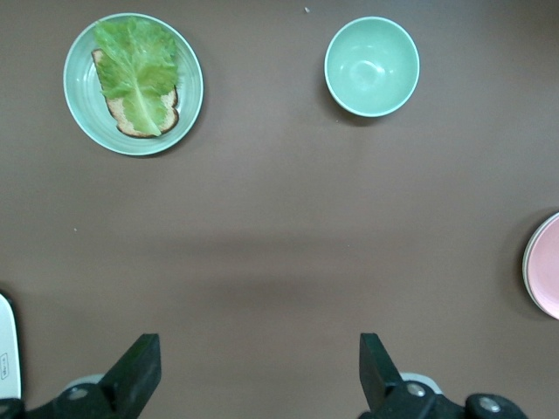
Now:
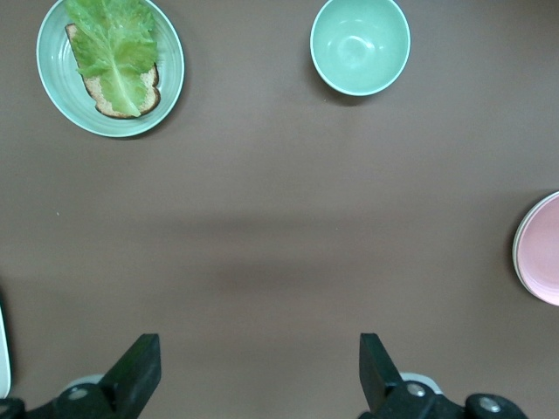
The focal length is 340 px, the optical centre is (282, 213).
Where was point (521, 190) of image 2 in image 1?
[530, 209]
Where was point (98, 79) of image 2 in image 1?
[120, 101]
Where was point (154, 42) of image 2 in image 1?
[175, 66]
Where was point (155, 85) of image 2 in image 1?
[174, 106]
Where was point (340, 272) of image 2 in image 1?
[351, 289]
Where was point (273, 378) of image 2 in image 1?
[284, 396]
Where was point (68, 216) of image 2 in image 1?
[85, 232]
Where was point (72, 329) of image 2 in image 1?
[85, 344]
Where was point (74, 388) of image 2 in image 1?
on the gripper
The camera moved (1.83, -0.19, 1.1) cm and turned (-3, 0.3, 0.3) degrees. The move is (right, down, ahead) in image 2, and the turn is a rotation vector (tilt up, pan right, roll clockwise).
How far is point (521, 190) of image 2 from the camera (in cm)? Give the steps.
Same point in image 1: (530, 209)
Lens distortion: small
With the camera's turn undone = (530, 209) rotated by (3, -0.3, -0.3) degrees = (528, 190)
Parallax in x = 528 - 521 = 7 px, too small to triangulate
Depth ≈ 54.4 cm
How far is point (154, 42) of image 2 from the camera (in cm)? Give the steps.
Same point in image 1: (175, 66)
Lens distortion: small
With the camera's turn undone = (175, 66) rotated by (3, -0.3, -0.3) degrees = (170, 45)
Parallax in x = 170 - 154 = 16 px
Pixels from centre = 170 - 282 = -112 px
Depth = (focal length × move right - pixels from centre × move ahead) / parallax = (340 × 1.83 - (-112) × 1.1) / 16 = (622.2 - (-123.2)) / 16 = 745.4 / 16 = 46.6 cm
